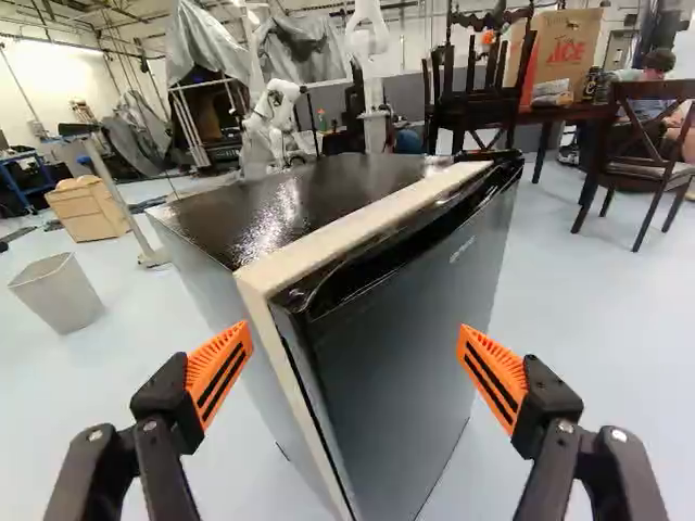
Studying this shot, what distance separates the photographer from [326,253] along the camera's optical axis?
0.715ft

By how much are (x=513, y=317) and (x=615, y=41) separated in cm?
969.1

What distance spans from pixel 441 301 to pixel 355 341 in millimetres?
158

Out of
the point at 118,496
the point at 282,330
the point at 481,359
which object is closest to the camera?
the point at 118,496

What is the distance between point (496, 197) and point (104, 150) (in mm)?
8360

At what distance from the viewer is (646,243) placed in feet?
5.195

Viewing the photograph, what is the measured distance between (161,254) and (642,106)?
4.435 meters

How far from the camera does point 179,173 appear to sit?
5862 millimetres

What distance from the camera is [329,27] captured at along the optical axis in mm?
3279

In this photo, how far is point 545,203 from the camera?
7.449 ft

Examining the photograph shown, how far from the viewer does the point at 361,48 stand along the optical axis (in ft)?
4.393

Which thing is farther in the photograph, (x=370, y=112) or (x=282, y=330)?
(x=370, y=112)

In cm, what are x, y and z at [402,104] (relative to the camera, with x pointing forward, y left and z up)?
(343.6, -59.2, 222.8)

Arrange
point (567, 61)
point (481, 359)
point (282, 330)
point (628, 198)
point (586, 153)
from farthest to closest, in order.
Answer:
point (586, 153) → point (628, 198) → point (567, 61) → point (282, 330) → point (481, 359)

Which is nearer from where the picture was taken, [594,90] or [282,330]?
[282,330]

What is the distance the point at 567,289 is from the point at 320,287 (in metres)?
1.594

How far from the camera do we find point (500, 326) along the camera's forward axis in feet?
3.862

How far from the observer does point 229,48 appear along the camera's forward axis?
160.08 inches

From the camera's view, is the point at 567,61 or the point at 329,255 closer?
the point at 329,255

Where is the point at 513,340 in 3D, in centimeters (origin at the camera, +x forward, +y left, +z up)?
(110.3, -66.2, -29.4)

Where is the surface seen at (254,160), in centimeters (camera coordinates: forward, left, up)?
(288.1, 115.2, 124.5)

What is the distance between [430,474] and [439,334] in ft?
1.591

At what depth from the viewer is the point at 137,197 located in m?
4.451
